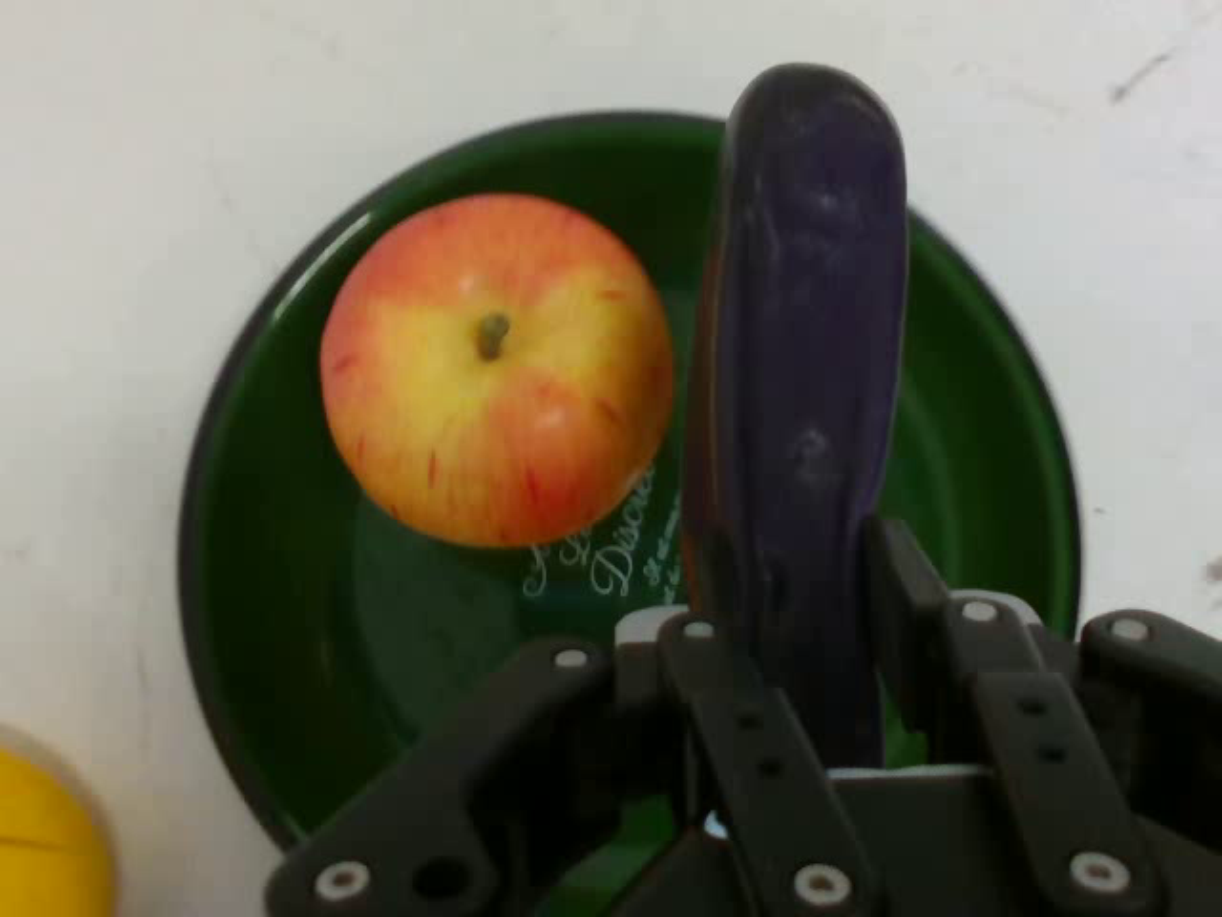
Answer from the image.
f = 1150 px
Q: How far is the apple at (499, 362) away from the green plate at (340, 629)?
[A] 10.4 cm
[B] 4.9 cm
A: A
Q: Camera-to-green plate range?
[A] 31.1 cm
[B] 53.2 cm
A: A
Q: For a 10 cm opening, is the apple narrow enough?
[A] Yes
[B] No
A: A
Q: Range to the apple?
[A] 17.1 cm
[B] 11.9 cm
[C] 24.8 cm
A: C
